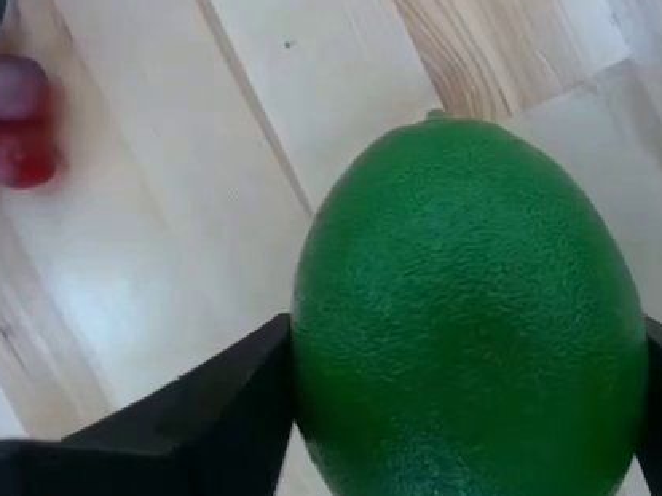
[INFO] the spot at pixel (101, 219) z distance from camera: 0.172 m.
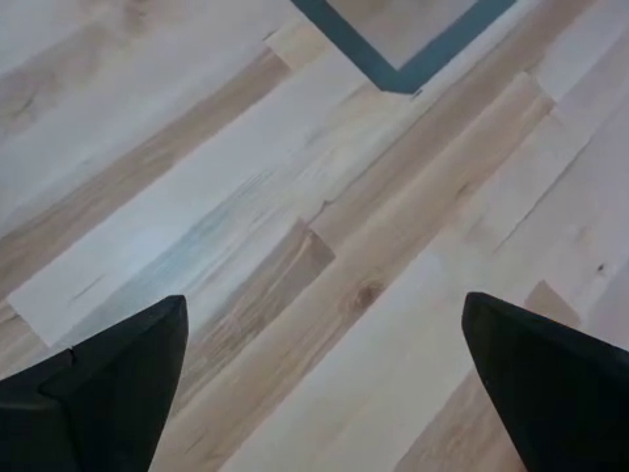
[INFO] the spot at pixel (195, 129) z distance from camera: 0.323 m.
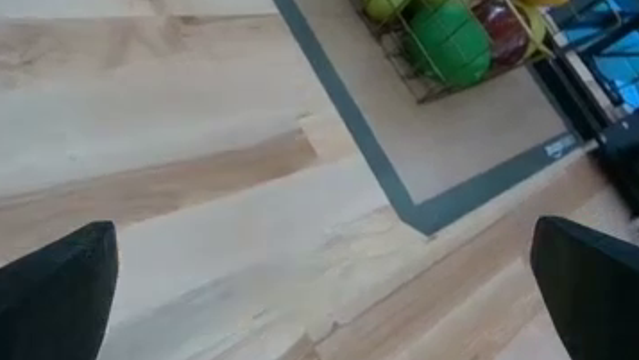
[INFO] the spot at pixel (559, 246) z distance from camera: 0.103 m.
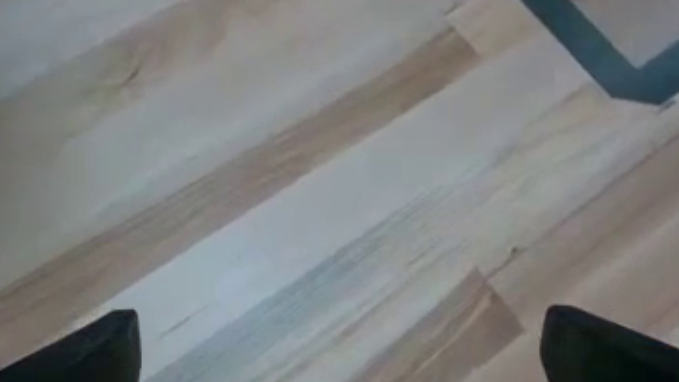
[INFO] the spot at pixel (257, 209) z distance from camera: 0.328 m.
